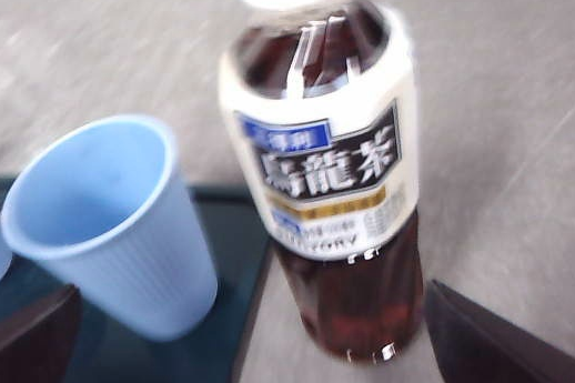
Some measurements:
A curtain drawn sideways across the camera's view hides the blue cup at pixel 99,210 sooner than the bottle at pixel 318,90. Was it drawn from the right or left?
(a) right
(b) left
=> (b)
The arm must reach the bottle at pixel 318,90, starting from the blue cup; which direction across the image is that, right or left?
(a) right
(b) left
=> (a)
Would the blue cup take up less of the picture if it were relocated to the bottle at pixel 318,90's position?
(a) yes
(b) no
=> (b)
